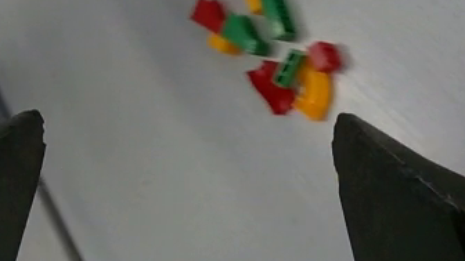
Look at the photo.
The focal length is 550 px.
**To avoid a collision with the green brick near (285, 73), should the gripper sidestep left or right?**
Left.

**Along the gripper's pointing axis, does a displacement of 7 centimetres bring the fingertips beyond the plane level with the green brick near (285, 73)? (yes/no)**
No.

